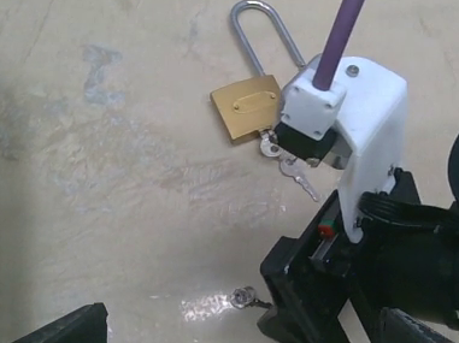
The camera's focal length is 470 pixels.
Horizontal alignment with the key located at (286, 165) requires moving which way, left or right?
Right for the key located at (286, 165).

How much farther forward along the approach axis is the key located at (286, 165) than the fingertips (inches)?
8.6 inches more.

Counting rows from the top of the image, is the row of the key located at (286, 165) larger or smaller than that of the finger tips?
The row number is smaller for the key located at (286, 165).

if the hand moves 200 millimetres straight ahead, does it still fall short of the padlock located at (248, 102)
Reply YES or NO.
YES

